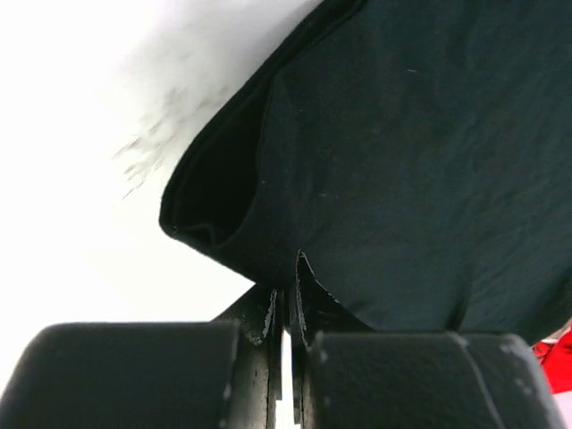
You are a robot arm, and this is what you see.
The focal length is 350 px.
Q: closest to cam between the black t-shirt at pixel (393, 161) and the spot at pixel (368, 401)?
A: spot at pixel (368, 401)
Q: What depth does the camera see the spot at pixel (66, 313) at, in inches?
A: 6.3
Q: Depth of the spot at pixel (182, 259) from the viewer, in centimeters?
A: 16.9
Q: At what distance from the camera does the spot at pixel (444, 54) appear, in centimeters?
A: 16.1
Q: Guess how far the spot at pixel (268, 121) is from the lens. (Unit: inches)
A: 5.5
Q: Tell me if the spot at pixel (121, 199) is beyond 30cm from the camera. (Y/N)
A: N
